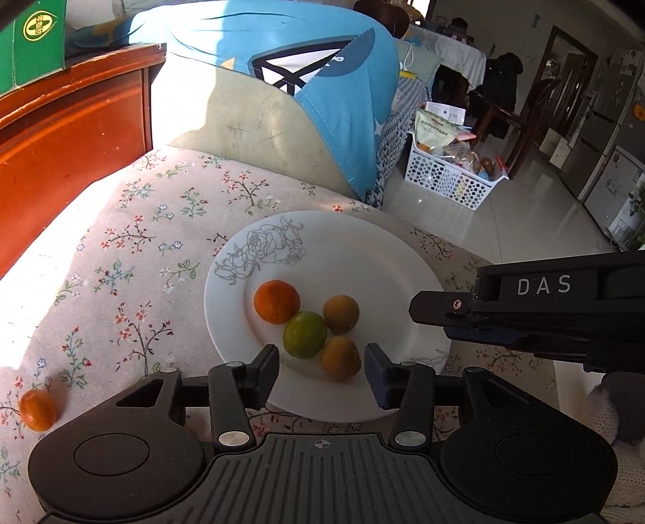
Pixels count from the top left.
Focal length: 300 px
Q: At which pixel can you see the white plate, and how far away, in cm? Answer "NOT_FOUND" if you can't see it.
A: (x=363, y=258), 28.7 cm
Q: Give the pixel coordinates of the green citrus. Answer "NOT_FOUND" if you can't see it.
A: (x=304, y=335)
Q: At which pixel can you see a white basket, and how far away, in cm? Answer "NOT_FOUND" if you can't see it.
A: (x=452, y=181), 110.4 cm
